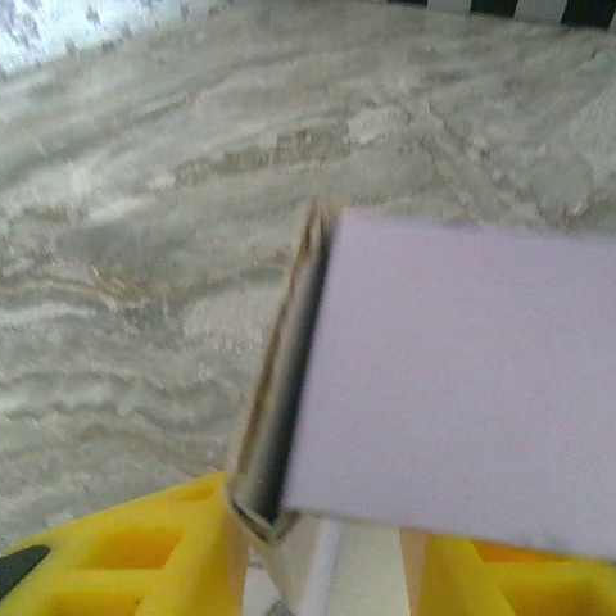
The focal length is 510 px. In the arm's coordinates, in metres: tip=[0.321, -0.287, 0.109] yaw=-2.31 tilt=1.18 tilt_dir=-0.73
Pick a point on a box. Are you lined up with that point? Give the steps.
Box: pixel (507, 388)
Spot straight below the gripper: (322, 498)
Error right in the picture: about 0.020 m
Error up in the picture: about -0.007 m, after correcting for the viewing angle (in raw pixels, the point is above the landing spot)
Picture right, in the arm's axes = (cos(yaw), sin(yaw)) = (cos(-2.31), sin(-2.31)) = (-0.674, -0.739)
Picture up, in the arm's axes = (-sin(yaw), cos(yaw)) = (0.739, -0.674)
Move = error right * picture right + error up * picture up = 0.020 * (-0.674, -0.739) + (-0.007) * (0.739, -0.674) = (-0.019, -0.010) m
New position = tip + move = (0.321, -0.287) + (-0.019, -0.010) = (0.302, -0.297) m
Length of the move = sqrt((-0.019)^2 + (-0.010)^2) = 0.021 m
Lined up (within 0.02 m)? 0.021 >= 0.02, so no
